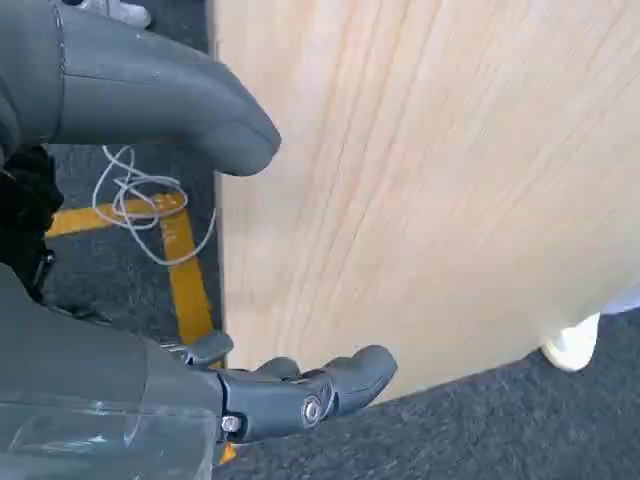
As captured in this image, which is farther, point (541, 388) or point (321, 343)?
point (541, 388)

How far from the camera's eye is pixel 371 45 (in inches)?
6.55

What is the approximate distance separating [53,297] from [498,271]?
76.1 centimetres

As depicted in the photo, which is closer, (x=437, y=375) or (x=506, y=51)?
(x=506, y=51)

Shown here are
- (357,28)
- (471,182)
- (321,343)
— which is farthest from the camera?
(321,343)

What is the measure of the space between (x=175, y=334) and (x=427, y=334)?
48.2 centimetres

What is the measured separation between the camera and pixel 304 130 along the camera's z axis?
189 millimetres

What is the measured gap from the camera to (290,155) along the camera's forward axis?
19.8 centimetres

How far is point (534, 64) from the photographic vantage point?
0.207m

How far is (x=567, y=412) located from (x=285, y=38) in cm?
91.7

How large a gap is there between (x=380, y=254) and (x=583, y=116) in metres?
0.143

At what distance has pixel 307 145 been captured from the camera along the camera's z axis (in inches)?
7.75

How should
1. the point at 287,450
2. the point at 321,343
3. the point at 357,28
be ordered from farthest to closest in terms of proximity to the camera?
the point at 287,450 > the point at 321,343 > the point at 357,28

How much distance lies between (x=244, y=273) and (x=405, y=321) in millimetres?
233

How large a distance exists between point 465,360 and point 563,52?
0.589m

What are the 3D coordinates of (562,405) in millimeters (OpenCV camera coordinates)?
(450, 309, 843)

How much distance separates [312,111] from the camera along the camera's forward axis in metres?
0.181

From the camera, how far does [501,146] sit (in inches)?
9.95

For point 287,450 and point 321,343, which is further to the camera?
point 287,450

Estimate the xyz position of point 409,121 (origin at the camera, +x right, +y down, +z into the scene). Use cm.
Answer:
(4.2, -5.6, 20.9)

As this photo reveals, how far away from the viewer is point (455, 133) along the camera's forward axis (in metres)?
0.228

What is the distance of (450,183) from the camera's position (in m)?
0.265

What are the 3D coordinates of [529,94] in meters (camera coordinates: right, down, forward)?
(0.103, -0.072, 0.224)
